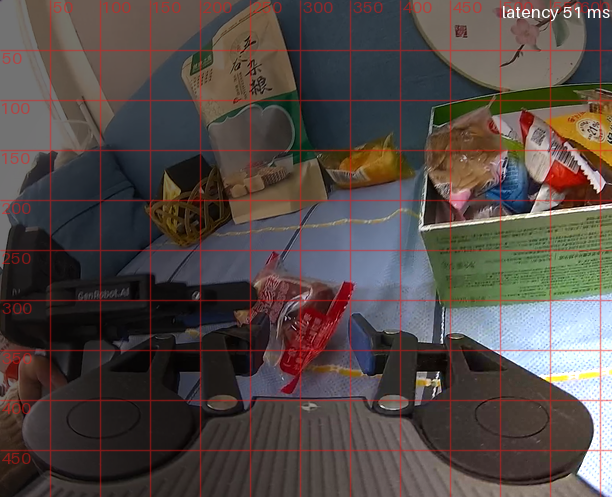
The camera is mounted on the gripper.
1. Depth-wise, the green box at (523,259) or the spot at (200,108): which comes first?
green box at (523,259)
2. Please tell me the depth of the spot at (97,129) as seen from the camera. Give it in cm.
70.1
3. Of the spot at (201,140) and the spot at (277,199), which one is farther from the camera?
spot at (201,140)
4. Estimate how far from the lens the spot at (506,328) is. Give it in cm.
13.4
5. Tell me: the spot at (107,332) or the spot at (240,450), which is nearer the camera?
spot at (240,450)
